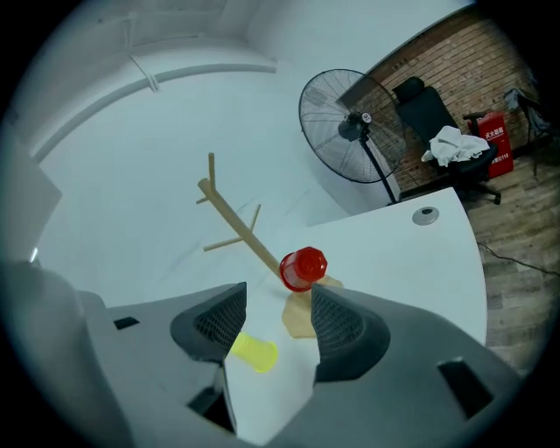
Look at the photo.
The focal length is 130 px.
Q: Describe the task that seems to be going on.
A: The gripper seems to be hanging cups on a wooden rack with pegs.
Q: What is the distance between the camera and the red cup at [302, 269]? A rough figure will do. Tell me briefly.
A: The depth is 17 centimetres.
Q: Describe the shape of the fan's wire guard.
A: The fan's wire guard is round.
Q: From where this photo was taken, how far away is pixel [353, 268]? A rough figure will do. Tell me briefly.
A: 28 centimetres or so.
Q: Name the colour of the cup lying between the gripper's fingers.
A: The cup between the gripper's fingers is bright yellow.
